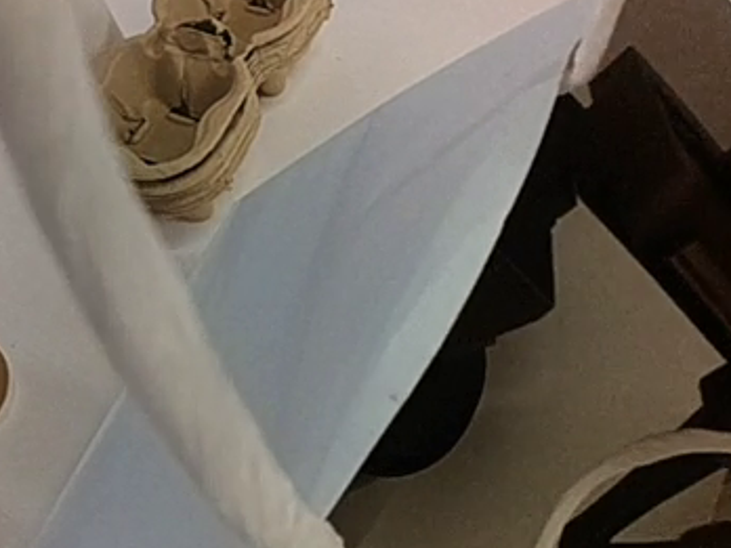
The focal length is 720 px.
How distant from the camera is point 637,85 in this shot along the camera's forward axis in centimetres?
13.4

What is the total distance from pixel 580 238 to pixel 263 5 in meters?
0.267

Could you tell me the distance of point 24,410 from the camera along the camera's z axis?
385mm

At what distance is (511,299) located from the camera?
12.4 cm

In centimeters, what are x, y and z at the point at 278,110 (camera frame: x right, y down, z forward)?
(-5.7, -11.1, 47.4)

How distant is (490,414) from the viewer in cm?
36.2

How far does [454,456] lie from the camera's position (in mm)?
351

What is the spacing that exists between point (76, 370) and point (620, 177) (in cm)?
35.5

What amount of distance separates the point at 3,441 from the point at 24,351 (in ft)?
0.196

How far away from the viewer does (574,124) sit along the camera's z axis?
14.8cm

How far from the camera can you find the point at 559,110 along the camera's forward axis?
15.2 centimetres

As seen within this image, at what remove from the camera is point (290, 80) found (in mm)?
487

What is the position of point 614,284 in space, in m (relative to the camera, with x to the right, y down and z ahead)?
(0.141, 0.005, 0.389)

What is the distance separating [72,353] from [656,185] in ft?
1.217

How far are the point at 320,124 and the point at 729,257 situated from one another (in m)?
0.380

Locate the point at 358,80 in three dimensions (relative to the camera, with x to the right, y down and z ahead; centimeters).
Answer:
(-0.3, -13.2, 48.0)

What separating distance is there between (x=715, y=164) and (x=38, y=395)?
1.249 feet

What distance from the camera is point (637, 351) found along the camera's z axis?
36.9 centimetres
